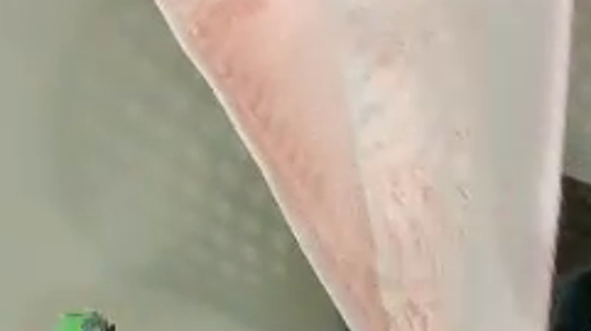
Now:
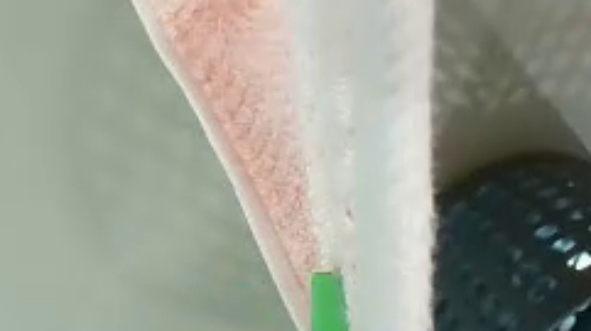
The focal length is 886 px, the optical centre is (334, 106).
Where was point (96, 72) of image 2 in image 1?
[89, 63]
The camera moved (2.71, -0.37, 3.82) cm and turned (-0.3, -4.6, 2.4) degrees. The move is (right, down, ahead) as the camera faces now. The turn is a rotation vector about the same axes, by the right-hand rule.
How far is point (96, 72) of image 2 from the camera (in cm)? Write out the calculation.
Same point in image 1: (89, 63)
Lens distortion: too large to triangulate
Depth ≈ 47.2 cm
